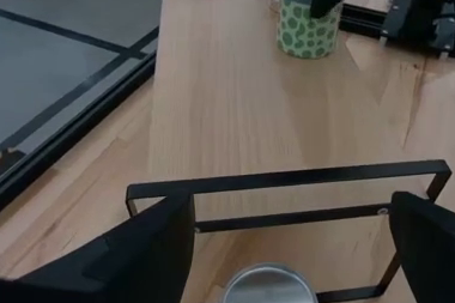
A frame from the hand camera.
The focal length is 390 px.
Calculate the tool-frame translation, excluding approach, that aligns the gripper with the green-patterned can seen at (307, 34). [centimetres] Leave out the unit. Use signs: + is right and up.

[2.9, 2.8]

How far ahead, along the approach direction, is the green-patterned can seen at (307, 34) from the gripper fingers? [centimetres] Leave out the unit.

29.9

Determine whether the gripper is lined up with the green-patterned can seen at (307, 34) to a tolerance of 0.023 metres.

no

